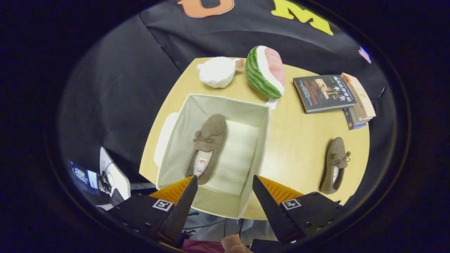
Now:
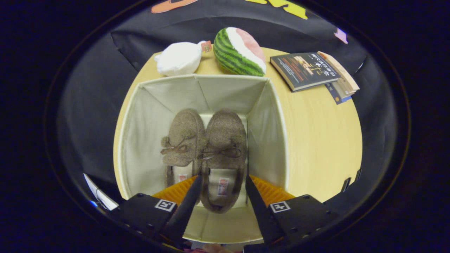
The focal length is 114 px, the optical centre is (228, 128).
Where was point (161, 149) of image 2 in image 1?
[194, 138]
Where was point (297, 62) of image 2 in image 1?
[317, 85]
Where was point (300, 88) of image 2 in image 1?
[314, 111]
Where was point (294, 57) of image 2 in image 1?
[315, 80]
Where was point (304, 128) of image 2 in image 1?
[306, 146]
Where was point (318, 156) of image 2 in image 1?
[312, 173]
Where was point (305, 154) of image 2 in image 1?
[300, 168]
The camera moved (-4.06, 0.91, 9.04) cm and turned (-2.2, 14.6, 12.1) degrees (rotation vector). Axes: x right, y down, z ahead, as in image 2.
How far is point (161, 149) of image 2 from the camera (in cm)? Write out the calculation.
Same point in image 1: (194, 138)
Lens distortion: too large to triangulate
Estimated depth ≈ 18.2 cm
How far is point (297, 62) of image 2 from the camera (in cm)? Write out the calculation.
Same point in image 1: (317, 85)
Lens distortion: too large to triangulate
Estimated depth ≈ 28.7 cm
